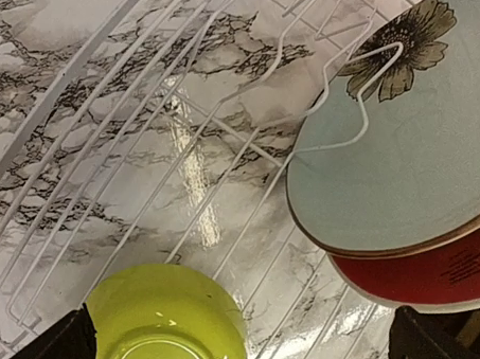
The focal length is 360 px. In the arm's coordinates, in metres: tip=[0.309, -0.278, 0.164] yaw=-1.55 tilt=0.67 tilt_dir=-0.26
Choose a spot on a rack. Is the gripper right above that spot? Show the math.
Rack: at (149, 156)
Going straight down, the gripper lands at: (200, 278)
Gap right in the image ≈ -0.032 m
Gap up in the image ≈ 0.081 m
Image right, in the arm's axes = (cos(yaw), sin(yaw)) = (cos(-1.55), sin(-1.55)) = (0.021, -1.000)
Image up, in the arm's axes = (-sin(yaw), cos(yaw)) = (1.000, 0.021)
Move = gap right * image right + gap up * image up = -0.032 * (0.021, -1.000) + 0.081 * (1.000, 0.021) = (0.080, 0.034) m
New position = tip + move = (0.309, -0.278) + (0.080, 0.034) = (0.389, -0.244) m
Length of the move = sqrt(0.080^2 + 0.034^2) = 0.087 m
Lined up (within 0.02 m)? 0.087 >= 0.02, so no
